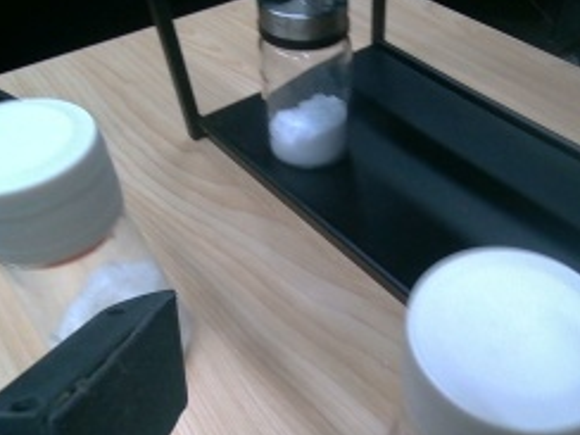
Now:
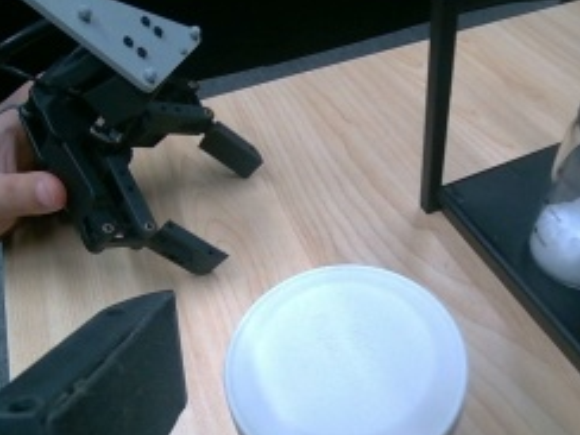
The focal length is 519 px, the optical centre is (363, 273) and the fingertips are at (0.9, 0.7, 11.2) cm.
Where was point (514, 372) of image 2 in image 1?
[265, 237]
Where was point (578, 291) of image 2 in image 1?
[309, 170]
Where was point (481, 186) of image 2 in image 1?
[233, 111]
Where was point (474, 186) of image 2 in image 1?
[228, 112]
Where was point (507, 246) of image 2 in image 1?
[253, 149]
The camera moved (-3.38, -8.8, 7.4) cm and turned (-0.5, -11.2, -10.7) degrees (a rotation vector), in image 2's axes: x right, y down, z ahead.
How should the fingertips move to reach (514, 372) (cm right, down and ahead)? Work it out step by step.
Match in image 1: (265, 237)
Lens distortion: small
Without the rotation = (265, 237) rotated by (0.5, 11.2, 10.7) degrees = (376, 225)
Disparity in y = 225 - 372 = -147 px
Pixels from centre = 225 - 273 = -48 px
Depth = (focal length * move down - pixels from centre * move ahead) / disparity = (519 * (-8.8) - (-48) * 7.4) / (-147) = (-4567.2 - (-355.2)) / (-147) = -4212 / (-147) = 28.7 cm
Right of the camera = (x - centre x) * depth / focal length = (514 - 363) * 28.7 / 519 = 8.4 cm
Down from the camera = (y - centre y) * depth / focal length = (372 - 273) * 28.7 / 519 = 5.5 cm
Offset = (right, down, depth) - fingertips = (8.4, 5.5, 28.7) - (0.9, 0.7, 11.2) = (7.5, 4.8, 17.5) cm
Would closing now pinch that exact spot? no
